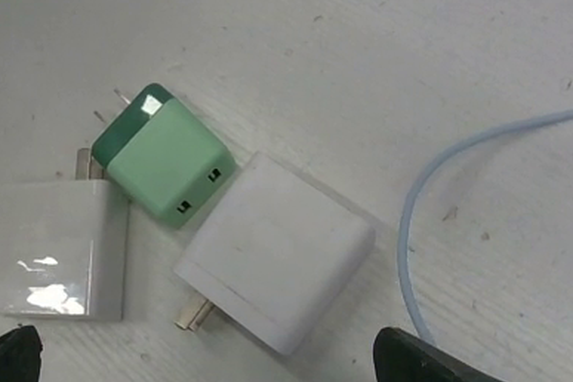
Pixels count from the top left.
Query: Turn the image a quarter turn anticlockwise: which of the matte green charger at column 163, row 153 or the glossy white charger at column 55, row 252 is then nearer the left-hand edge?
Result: the matte green charger
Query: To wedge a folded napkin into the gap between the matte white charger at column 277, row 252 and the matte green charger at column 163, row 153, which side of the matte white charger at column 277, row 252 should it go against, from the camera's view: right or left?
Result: left
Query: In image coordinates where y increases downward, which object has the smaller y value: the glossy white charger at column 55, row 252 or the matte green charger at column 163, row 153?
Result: the matte green charger
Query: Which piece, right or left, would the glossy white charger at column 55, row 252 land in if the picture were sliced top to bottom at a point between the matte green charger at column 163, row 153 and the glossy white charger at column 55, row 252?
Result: left
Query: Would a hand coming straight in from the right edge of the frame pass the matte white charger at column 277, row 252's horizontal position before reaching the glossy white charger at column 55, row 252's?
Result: yes
